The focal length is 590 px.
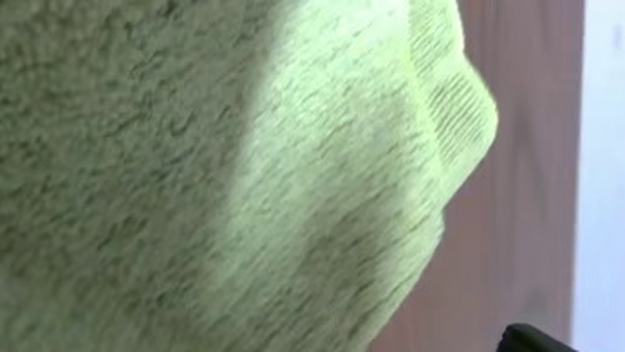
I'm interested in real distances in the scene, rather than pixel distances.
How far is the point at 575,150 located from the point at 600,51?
0.06 metres

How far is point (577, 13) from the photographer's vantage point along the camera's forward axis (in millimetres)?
332

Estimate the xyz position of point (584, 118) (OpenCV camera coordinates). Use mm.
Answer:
(166, -37, 394)

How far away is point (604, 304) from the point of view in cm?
49.1

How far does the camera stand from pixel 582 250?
1.534 feet

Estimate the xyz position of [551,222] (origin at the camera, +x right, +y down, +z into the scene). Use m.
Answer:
(0.143, 0.028, 0.386)

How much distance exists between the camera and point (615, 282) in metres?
0.48

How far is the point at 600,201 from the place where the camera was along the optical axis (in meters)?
0.44

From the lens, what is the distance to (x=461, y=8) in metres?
0.21

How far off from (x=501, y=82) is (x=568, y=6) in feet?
0.29

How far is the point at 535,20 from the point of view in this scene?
28.2 cm

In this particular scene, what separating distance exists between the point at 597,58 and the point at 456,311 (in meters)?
0.20

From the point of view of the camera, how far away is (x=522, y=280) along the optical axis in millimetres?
361

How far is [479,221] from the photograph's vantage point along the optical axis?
277mm

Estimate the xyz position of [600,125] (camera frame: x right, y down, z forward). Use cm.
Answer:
(18.3, -3.4, 41.1)
